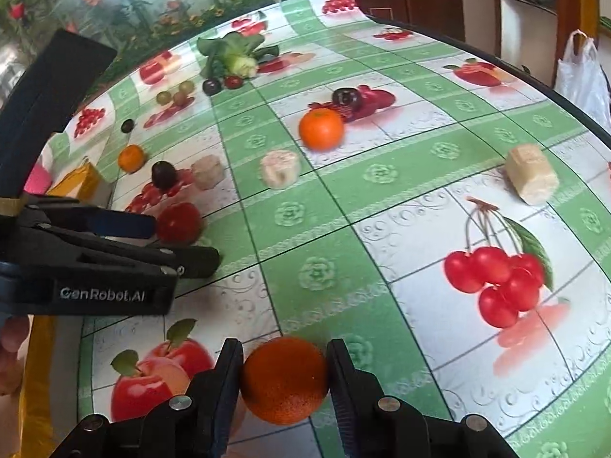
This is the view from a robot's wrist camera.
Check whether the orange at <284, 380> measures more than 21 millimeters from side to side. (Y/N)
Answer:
Y
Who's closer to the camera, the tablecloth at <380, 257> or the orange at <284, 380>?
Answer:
the orange
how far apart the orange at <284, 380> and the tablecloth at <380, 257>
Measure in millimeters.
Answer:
87 millimeters
